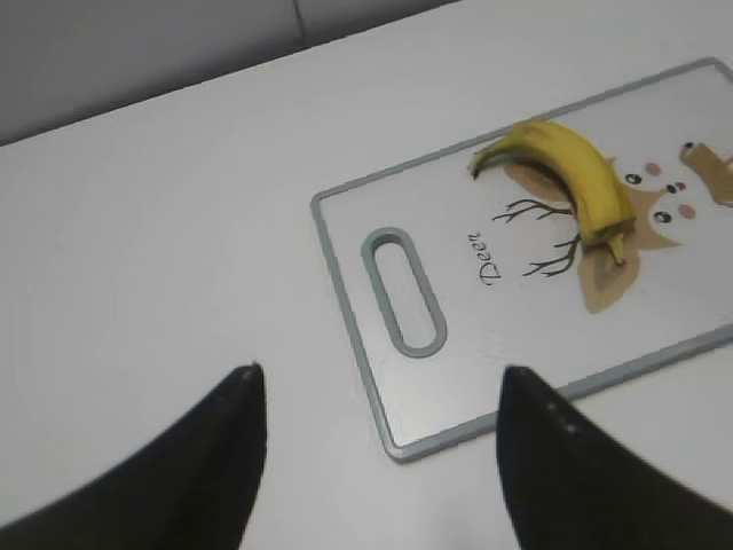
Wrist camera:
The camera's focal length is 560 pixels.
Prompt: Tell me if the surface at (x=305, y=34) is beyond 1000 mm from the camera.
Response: no

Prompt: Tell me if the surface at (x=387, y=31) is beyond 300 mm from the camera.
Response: yes

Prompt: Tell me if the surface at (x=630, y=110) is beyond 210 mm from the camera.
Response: yes

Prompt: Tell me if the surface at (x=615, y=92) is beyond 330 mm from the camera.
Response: yes

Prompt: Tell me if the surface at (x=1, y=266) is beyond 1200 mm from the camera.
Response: no

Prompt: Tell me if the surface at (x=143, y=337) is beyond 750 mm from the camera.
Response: no

